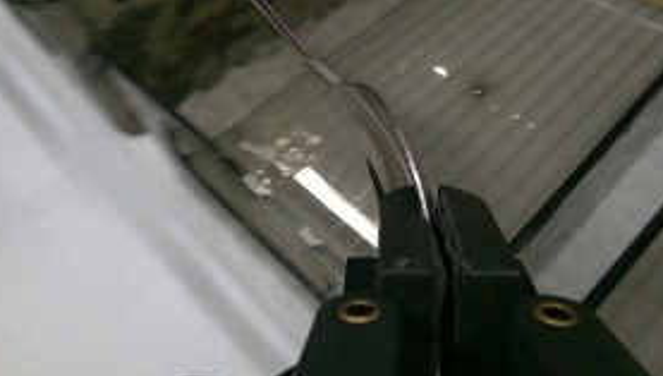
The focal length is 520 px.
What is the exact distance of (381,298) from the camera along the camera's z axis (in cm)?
7.1

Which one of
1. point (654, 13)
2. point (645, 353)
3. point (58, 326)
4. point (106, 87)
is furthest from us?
point (654, 13)

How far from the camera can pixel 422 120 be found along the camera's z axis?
24.2 cm

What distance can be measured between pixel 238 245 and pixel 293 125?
0.07 m

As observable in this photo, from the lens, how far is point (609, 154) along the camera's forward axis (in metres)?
0.14

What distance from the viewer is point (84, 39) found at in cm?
21.2

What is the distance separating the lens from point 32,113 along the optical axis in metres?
0.28

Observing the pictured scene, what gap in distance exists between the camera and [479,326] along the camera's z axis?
0.07 meters

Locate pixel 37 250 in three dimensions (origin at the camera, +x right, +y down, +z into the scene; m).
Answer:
(-0.124, 0.026, 0.231)

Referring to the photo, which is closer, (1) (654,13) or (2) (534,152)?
(2) (534,152)

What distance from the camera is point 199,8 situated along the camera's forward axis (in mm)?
207

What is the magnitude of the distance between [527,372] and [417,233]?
2.8 centimetres

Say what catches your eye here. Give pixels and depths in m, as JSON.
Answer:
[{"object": "thin metal spoon", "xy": [372, 118], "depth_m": 0.118}]

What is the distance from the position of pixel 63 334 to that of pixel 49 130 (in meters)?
0.11

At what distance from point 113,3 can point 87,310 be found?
0.395 feet

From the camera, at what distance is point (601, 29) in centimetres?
26.1

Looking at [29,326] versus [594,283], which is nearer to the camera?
[594,283]

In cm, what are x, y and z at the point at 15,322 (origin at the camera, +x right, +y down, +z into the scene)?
(-12.3, 5.3, 21.3)
